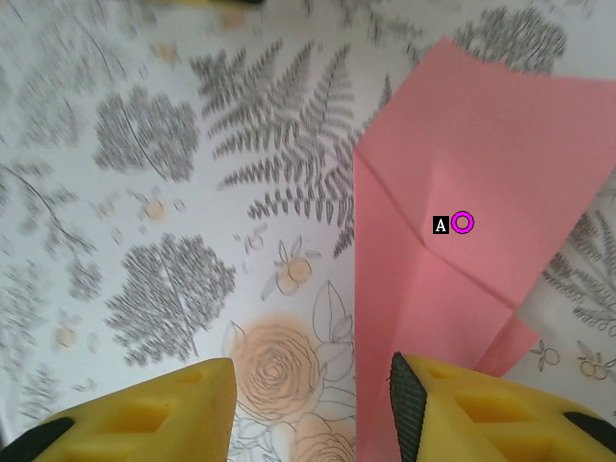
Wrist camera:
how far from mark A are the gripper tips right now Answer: 10 cm.
